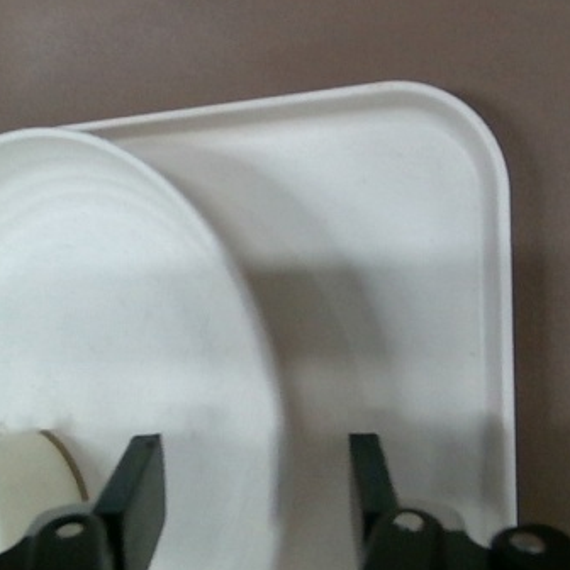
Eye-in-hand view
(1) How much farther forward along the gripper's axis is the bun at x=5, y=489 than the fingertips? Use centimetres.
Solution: 3.4 cm.
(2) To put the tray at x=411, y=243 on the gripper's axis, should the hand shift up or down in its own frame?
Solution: Up.
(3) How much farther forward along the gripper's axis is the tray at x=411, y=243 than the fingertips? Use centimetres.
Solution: 3.5 cm.
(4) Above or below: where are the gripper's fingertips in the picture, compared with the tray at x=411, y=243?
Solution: Below.
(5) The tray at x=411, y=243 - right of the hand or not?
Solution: Yes.
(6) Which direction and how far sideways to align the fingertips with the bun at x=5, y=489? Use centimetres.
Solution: 7.8 cm left.
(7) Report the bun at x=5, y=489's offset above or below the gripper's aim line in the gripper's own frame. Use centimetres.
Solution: 2.4 cm down.
